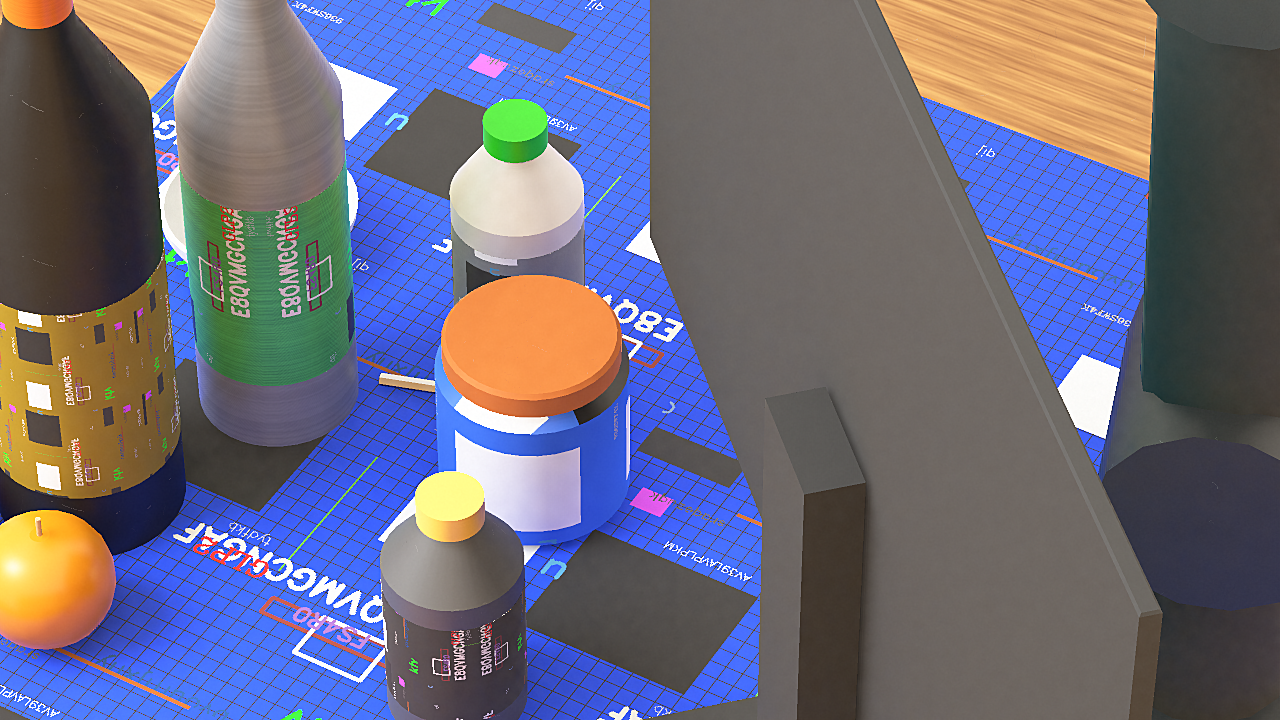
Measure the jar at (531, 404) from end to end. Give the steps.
True span ~ 12.4 cm
Edge pixels: (531, 275), (531, 545)
Apparent span = 545 - 275 = 270 px
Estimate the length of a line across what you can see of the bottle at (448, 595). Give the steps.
True span ~ 6.2 cm
Edge pixels: (382, 597), (525, 594)
Apparent span = sqrt((525 - 382)**2 + (597 - 594)**2) = 143 px
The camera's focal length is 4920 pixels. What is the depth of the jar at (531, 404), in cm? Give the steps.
Depth = focal length * true span / apparent span = 4920 * 12.4 / 270 = 226.0 cm
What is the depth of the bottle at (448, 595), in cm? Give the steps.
Depth = focal length * true span / apparent span = 4920 * 6.2 / 143 = 213.3 cm
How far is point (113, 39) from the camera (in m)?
3.82
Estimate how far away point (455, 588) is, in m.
2.12
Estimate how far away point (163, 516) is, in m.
2.27
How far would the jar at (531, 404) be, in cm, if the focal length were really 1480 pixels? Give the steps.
Depth = focal length * true span / apparent span = 1480 * 12.4 / 270 = 68.0 cm
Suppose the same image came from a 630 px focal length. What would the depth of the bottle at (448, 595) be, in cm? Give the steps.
Depth = focal length * true span / apparent span = 630 * 6.2 / 143 = 27.3 cm
